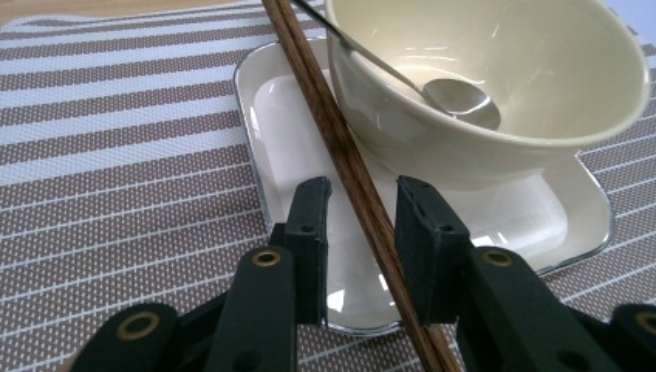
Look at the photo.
The metal spoon seen at <455, 96> sits 17.2 centimeters from the camera.
By my estimate, point <2, 248> is 13.0 centimeters from the camera.
Of point <464, 59> and point <319, 351>, the one in front from the camera's view is point <319, 351>.
The distance from the white square plate seen at <280, 130> to the metal spoon seen at <455, 96> is 9.1 centimeters.
